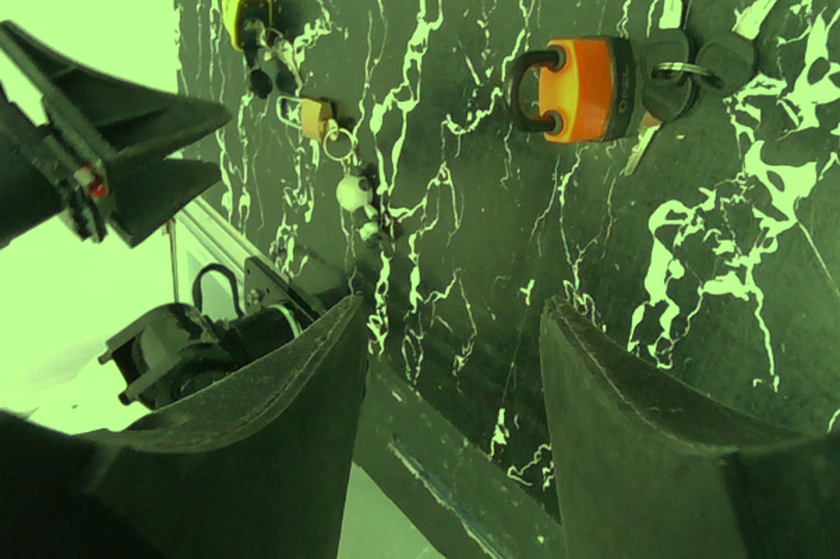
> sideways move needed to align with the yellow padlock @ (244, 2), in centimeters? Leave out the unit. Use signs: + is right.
-15.2
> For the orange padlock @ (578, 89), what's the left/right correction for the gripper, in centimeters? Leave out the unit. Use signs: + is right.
+5.7
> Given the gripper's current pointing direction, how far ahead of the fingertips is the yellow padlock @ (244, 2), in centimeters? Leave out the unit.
34.8
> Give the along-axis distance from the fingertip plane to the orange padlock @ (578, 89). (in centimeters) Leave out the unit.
11.8
